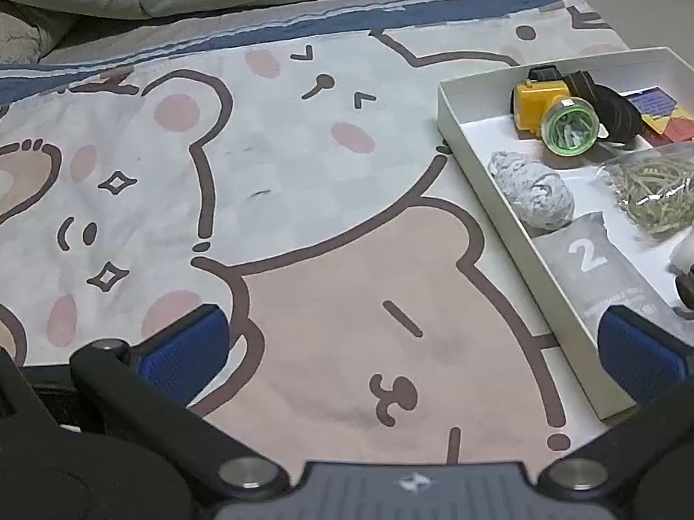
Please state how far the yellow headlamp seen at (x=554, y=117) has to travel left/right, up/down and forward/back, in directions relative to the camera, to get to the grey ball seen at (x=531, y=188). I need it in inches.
Left 1.1 inches; down 2.3 inches; back 1.5 inches.
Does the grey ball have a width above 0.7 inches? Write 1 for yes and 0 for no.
1
